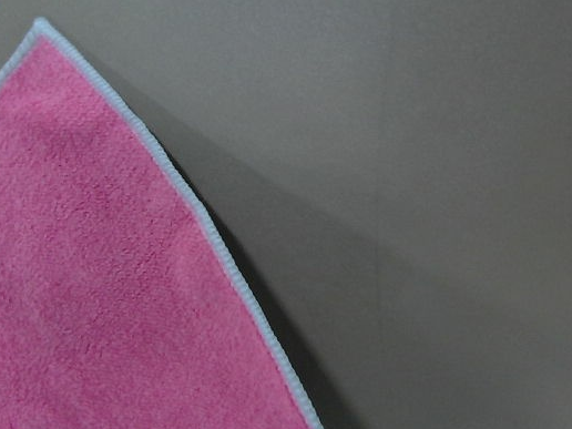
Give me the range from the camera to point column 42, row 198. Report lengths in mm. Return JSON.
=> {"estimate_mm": 231}
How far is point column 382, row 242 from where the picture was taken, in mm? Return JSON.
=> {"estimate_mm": 207}
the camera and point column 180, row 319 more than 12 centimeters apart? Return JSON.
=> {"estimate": true}
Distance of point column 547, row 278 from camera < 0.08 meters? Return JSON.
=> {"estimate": false}
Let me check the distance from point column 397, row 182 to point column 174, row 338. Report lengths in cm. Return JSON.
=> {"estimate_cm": 11.1}
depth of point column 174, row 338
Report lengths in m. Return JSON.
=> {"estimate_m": 0.210}
